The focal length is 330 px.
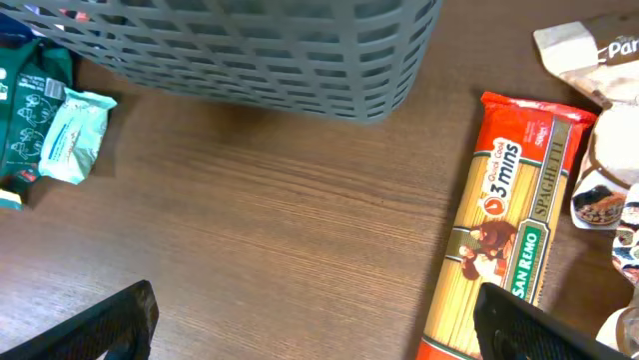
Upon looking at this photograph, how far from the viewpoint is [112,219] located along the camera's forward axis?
0.411m

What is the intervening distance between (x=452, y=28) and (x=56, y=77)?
1.711ft

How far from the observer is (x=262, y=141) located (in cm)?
39.3

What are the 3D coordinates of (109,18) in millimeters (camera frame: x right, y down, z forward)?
(-144, -112, 223)

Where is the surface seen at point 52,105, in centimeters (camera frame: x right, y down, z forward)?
(-36.0, -10.1, 43.6)

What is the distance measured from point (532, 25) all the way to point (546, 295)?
288 mm

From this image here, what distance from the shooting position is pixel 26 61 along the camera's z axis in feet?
1.344

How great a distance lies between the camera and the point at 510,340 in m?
0.079

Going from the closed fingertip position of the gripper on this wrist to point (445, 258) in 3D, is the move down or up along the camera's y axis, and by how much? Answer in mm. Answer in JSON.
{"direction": "down", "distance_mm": 40}

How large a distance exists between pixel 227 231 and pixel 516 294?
0.970 feet

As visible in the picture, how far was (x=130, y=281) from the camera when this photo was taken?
1.268 feet

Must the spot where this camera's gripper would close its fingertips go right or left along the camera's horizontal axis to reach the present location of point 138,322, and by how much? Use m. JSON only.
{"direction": "left", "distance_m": 0.047}

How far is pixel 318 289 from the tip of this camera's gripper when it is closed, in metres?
0.260

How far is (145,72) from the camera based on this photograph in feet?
1.082

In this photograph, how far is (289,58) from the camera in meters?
0.220

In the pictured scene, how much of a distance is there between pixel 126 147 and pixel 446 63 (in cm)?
41.9

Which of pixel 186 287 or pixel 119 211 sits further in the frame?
pixel 119 211

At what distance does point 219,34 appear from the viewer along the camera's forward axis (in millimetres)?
207

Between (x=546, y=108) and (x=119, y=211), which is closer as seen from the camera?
(x=546, y=108)

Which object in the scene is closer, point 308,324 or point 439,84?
point 308,324

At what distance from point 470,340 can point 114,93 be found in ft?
1.724

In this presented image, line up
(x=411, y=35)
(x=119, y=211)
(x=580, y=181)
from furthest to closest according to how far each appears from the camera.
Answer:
(x=119, y=211), (x=580, y=181), (x=411, y=35)

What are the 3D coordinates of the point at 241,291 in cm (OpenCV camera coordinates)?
(-8.3, 12.4, 35.7)

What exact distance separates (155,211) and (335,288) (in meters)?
0.241

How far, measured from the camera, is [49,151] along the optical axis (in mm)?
414

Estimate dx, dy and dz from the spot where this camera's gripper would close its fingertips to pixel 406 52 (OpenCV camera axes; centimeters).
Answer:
(6.0, -11.8, 11.8)

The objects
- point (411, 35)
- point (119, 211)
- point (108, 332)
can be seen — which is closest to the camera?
point (108, 332)
